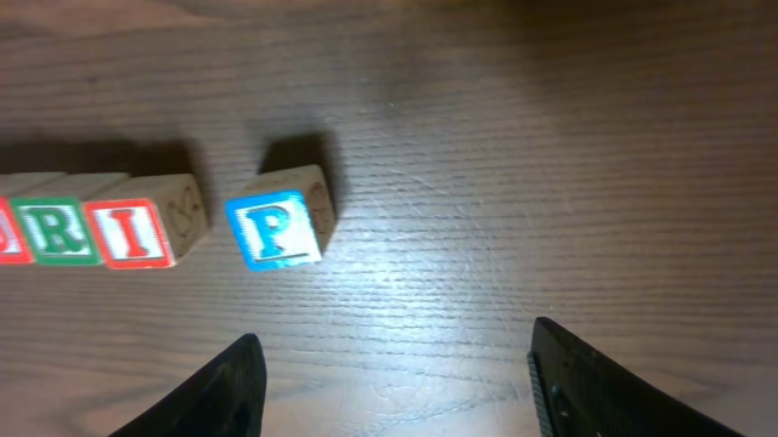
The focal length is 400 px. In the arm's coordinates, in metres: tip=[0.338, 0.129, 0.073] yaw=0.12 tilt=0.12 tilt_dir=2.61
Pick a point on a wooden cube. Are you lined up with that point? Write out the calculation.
Wooden cube: pixel (46, 208)
Going straight down, the gripper lands at: (404, 230)
Error right in the picture ≈ -0.135 m
Error up in the picture ≈ 0.015 m
Picture right, in the arm's axes = (cos(yaw), sin(yaw)) = (cos(0.12), sin(0.12)) = (0.993, 0.120)
Picture up, in the arm's axes = (-sin(yaw), cos(yaw)) = (-0.120, 0.993)
Move = error right × picture right + error up × picture up = -0.135 × (0.993, 0.120) + 0.015 × (-0.120, 0.993) = (-0.136, -0.001) m
New position = tip + move = (0.338, 0.129) + (-0.136, -0.001) = (0.202, 0.128) m
Distance to move = √((-0.136)² + (-0.001)²) = 0.136 m
Lined up (within 0.02 m)? 0.136 ≥ 0.02, so no
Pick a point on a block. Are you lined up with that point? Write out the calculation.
Block: pixel (280, 214)
Going straight down, the gripper lands at: (404, 230)
Error right in the picture ≈ -0.042 m
Error up in the picture ≈ 0.017 m
Picture right, in the arm's axes = (cos(yaw), sin(yaw)) = (cos(0.12), sin(0.12)) = (0.993, 0.120)
Picture up, in the arm's axes = (-sin(yaw), cos(yaw)) = (-0.120, 0.993)
Move = error right × picture right + error up × picture up = -0.042 × (0.993, 0.120) + 0.017 × (-0.120, 0.993) = (-0.044, 0.012) m
New position = tip + move = (0.338, 0.129) + (-0.044, 0.012) = (0.294, 0.141) m
Distance to move = √((-0.044)² + 0.012²) = 0.046 m
Lined up (within 0.02 m)? 0.046 ≥ 0.02, so no
